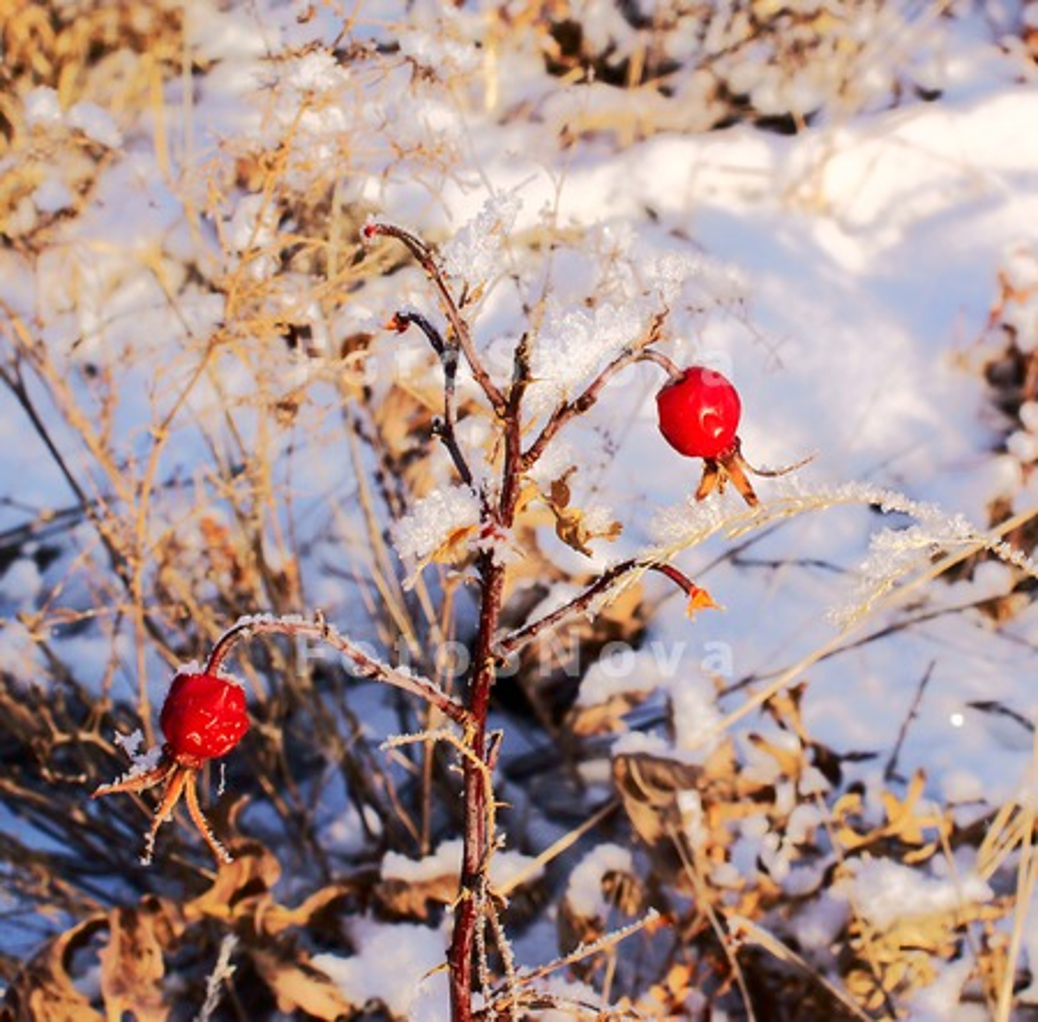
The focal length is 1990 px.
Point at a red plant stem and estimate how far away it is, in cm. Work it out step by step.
Position in the image: (480, 711)
Opposite edges: (457, 1020), (527, 337)
Size in the image = √((527 - 457)² + (1020 - 337)²) = 687 px
Actual size ≈ 11.0 cm
Distance from the camera = focal length · actual size / size in the image = 1990 · 11.0 / 687 = 31.9 cm
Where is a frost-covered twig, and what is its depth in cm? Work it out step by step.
Position in the image: (342, 647)
Opposite edges: (231, 626), (464, 709)
Size in the image = √((464 - 231)² + (709 - 626)²) = 247 px
Actual size ≈ 3.8 cm
Distance from the camera = focal length · actual size / size in the image = 1990 · 3.8 / 247 = 30.6 cm
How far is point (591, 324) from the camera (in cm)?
32.4
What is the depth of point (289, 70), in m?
0.460
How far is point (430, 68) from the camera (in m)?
0.467
